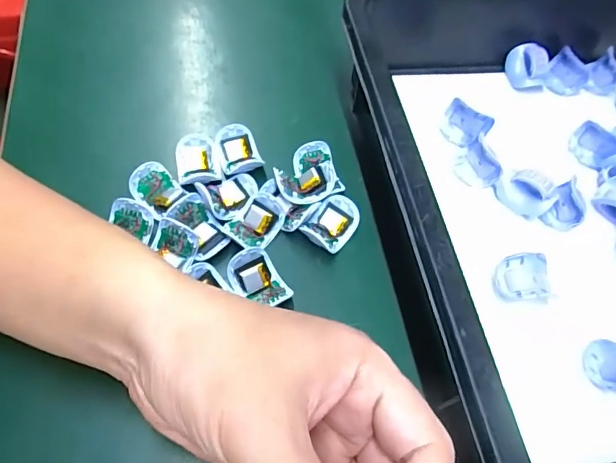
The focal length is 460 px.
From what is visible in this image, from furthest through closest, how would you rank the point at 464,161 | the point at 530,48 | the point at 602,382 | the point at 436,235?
the point at 530,48, the point at 464,161, the point at 602,382, the point at 436,235

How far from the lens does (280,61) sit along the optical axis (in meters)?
0.442

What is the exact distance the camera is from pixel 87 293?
19.5 centimetres

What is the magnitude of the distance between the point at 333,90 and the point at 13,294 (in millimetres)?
304

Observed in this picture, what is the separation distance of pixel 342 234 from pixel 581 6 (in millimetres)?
288

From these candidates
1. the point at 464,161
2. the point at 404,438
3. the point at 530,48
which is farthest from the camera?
the point at 530,48

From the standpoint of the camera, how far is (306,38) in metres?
0.455

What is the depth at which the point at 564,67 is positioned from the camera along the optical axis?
1.378 feet

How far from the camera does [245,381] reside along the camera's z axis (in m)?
0.158

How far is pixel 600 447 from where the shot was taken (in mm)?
278

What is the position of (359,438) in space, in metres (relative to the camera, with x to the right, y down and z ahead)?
(0.020, 0.082, 0.186)

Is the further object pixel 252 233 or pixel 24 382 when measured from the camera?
pixel 252 233

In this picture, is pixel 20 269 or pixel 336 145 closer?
pixel 20 269

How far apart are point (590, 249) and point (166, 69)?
36.5 centimetres

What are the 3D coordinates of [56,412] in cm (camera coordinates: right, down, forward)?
(-14.1, 10.1, 25.8)

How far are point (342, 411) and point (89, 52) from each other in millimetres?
374

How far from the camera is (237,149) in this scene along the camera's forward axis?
350 mm

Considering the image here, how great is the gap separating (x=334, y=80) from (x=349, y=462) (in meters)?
0.322

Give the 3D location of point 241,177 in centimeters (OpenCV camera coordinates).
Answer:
(-4.9, -3.9, 33.5)

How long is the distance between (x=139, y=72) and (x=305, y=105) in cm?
14.6

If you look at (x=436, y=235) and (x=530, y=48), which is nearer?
(x=436, y=235)

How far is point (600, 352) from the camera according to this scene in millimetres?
300

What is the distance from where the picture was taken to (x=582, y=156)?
38.6 cm
